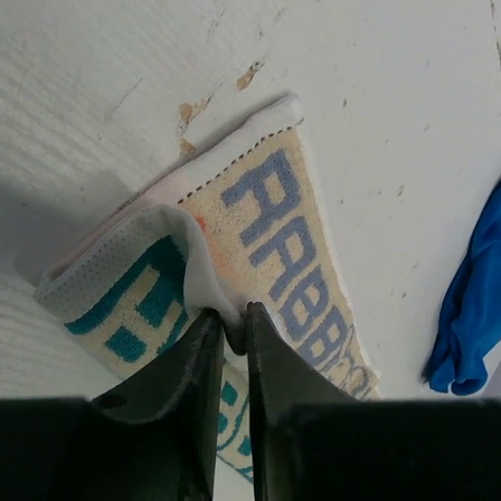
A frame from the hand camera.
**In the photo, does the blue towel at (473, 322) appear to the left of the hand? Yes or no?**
no

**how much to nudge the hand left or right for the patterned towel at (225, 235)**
0.7 cm left

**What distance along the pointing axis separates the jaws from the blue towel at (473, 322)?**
14.0 cm

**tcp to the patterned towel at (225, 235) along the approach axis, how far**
4.9 cm

